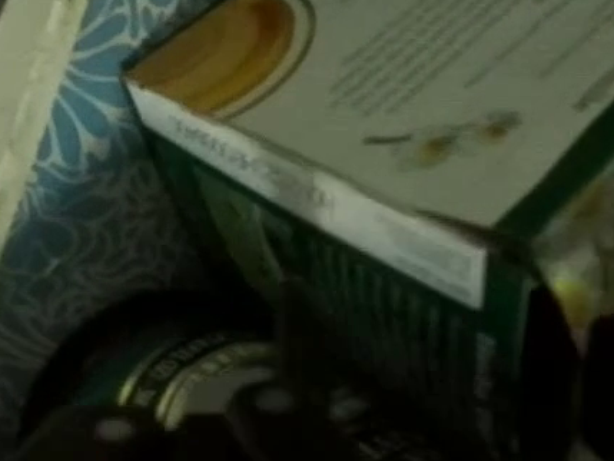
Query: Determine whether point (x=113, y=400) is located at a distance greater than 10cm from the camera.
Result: Yes
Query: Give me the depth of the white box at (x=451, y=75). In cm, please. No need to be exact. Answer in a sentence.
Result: Relative to the camera, the white box at (x=451, y=75) sits at a depth of 18cm.
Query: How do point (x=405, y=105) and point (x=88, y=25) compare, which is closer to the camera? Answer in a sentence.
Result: Point (x=405, y=105) and point (x=88, y=25) differ in depth, and the closer of them is point (x=405, y=105).
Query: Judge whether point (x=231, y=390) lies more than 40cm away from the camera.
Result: No
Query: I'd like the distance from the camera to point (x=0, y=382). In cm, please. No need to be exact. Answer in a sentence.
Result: The scene depth at point (x=0, y=382) is 23cm.
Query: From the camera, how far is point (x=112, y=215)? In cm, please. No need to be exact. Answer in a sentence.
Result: The z-distance from the camera to point (x=112, y=215) is 23cm.
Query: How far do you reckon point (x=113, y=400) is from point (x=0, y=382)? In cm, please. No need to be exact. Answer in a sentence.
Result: The 3D distance between point (x=113, y=400) and point (x=0, y=382) comes to 3cm.
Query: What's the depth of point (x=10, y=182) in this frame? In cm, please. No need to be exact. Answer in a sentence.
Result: The picture puts point (x=10, y=182) at a depth of 21cm.
